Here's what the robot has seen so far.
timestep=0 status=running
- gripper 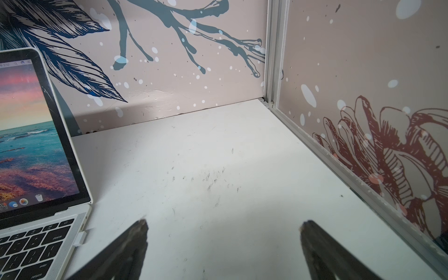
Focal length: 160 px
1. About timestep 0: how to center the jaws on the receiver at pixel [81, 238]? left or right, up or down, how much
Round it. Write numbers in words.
nineteen centimetres to the left and eleven centimetres down
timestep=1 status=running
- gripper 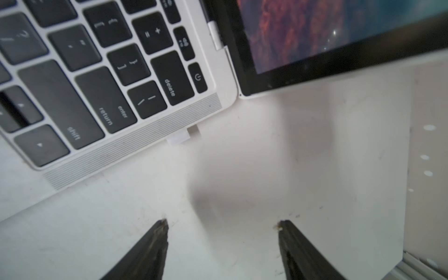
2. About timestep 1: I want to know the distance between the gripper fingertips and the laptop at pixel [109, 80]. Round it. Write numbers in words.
ten centimetres
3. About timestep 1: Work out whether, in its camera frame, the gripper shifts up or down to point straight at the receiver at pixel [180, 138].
up
